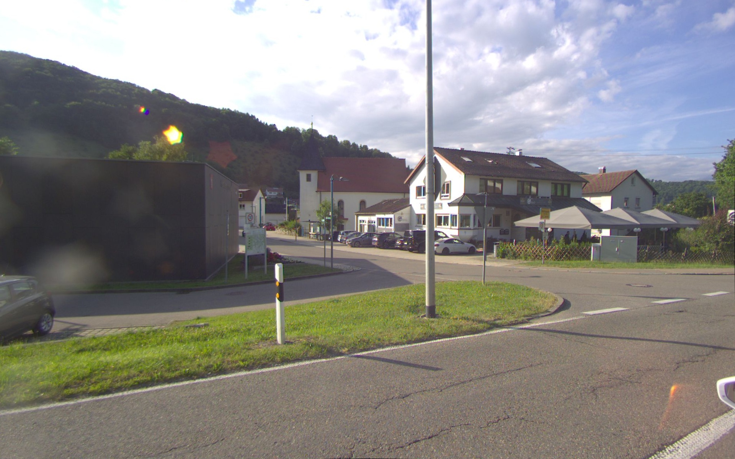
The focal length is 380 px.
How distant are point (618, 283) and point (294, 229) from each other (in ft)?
170

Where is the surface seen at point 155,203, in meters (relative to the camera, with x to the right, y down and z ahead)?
(-10.44, -1.36, 18.34)

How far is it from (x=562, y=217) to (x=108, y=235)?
27.3m

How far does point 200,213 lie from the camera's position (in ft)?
61.9

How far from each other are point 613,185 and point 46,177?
5472cm

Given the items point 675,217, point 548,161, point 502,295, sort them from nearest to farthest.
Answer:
point 502,295 → point 675,217 → point 548,161

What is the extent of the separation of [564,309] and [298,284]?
10.5m

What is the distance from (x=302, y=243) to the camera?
4193 centimetres

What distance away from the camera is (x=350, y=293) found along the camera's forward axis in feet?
39.1

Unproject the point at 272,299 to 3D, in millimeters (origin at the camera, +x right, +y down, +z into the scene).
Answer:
(-3298, 2180, 12752)

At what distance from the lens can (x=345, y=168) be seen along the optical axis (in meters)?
69.7

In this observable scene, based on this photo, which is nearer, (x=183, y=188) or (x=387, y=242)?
(x=183, y=188)

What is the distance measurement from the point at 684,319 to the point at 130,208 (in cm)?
2073

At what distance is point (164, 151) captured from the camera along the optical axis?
54854 mm

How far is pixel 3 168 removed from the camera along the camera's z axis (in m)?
16.9

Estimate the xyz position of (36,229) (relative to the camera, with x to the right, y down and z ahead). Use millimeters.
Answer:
(-15281, -108, 17271)

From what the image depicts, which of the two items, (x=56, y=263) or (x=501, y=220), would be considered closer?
(x=56, y=263)

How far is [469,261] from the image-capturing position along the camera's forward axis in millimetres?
23976

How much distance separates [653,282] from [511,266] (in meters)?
7.30

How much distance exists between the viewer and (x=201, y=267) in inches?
747

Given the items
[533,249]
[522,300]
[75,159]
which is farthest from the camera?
[533,249]

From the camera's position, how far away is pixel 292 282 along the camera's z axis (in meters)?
16.3

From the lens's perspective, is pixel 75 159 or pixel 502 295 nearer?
pixel 502 295
